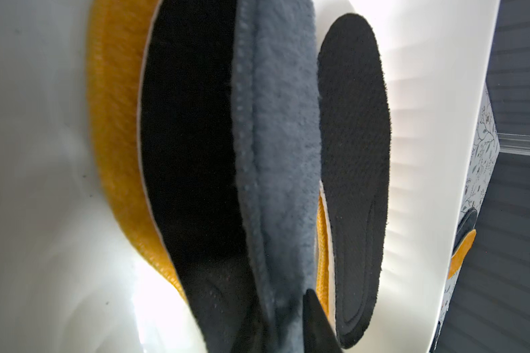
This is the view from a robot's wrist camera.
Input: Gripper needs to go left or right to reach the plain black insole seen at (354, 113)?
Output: right
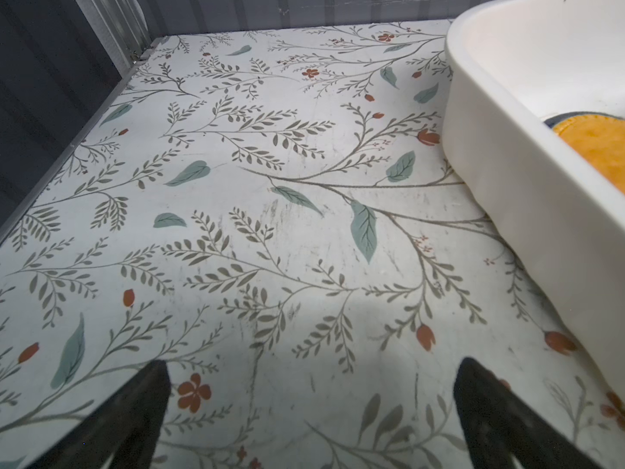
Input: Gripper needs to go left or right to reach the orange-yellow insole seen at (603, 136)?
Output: right
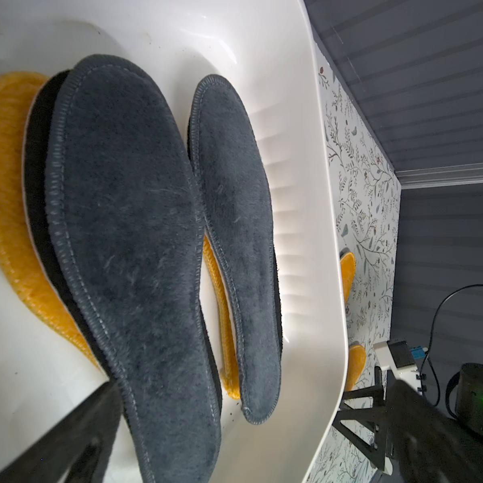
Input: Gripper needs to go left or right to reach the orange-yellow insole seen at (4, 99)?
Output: left
